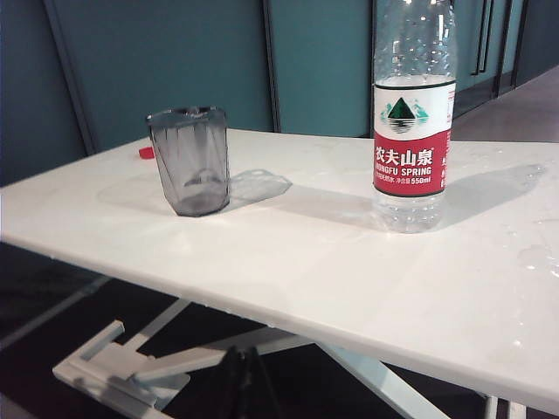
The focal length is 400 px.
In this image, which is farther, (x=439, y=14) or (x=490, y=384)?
(x=439, y=14)

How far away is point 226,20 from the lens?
1770mm

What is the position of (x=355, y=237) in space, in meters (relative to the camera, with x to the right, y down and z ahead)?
(0.065, 0.027, 0.359)

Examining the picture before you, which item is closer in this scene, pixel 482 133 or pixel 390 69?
pixel 390 69

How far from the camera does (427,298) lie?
0.27m

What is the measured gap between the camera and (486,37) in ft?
12.77

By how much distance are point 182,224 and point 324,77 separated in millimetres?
2118

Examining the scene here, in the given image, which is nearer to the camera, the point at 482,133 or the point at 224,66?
the point at 224,66

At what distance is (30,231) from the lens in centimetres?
42.9

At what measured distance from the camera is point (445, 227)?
0.36 meters

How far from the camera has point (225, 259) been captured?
0.34 m

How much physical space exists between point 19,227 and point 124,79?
3.970 feet

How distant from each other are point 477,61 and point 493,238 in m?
4.17

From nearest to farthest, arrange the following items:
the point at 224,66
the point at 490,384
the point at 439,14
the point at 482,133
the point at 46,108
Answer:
the point at 490,384
the point at 439,14
the point at 46,108
the point at 224,66
the point at 482,133

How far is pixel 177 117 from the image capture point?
0.41m

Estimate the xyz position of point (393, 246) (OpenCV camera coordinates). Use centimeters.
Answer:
(9.3, 3.3, 34.1)

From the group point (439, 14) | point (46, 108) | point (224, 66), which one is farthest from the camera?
point (224, 66)

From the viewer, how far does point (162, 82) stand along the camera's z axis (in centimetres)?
161.4

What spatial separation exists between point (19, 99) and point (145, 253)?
121.4 centimetres

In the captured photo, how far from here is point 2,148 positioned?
1264 mm

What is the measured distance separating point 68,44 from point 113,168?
3.229 feet

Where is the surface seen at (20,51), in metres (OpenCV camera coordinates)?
(-0.822, -0.487, 1.236)

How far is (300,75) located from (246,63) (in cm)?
40.5
